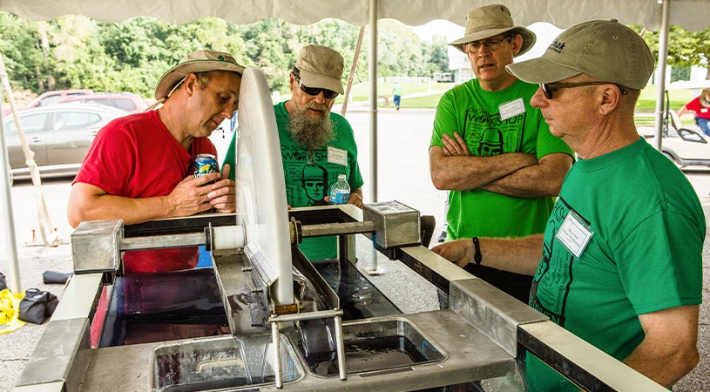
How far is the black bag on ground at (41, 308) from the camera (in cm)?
407.0
